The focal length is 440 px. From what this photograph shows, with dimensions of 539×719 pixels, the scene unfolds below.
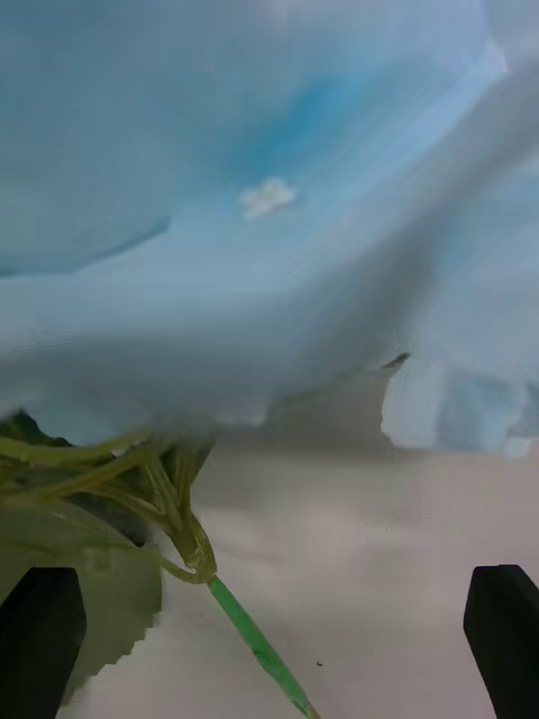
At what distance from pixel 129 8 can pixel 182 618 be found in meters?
0.163

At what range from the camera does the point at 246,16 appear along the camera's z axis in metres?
0.099

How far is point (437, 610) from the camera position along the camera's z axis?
12.5 cm

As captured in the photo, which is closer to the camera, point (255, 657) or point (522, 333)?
point (522, 333)

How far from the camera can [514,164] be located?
4.08 inches

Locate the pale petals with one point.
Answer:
(270,203)

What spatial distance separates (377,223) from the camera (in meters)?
0.101

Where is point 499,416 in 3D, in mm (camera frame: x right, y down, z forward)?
(61, 14, 113)

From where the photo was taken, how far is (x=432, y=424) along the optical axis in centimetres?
11.5

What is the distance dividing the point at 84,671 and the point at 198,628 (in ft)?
0.135

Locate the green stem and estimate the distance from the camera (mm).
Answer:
(253, 640), 132 mm

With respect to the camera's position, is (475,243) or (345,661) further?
(345,661)

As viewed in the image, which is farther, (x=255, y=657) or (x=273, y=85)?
(x=255, y=657)

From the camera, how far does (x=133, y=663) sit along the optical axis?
138 mm

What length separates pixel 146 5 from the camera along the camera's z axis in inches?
3.96

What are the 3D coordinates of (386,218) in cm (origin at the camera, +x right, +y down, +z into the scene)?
(2.8, -3.3, 10.1)

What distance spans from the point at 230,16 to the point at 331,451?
0.108 metres

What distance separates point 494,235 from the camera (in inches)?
4.26

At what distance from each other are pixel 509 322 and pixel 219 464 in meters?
0.084
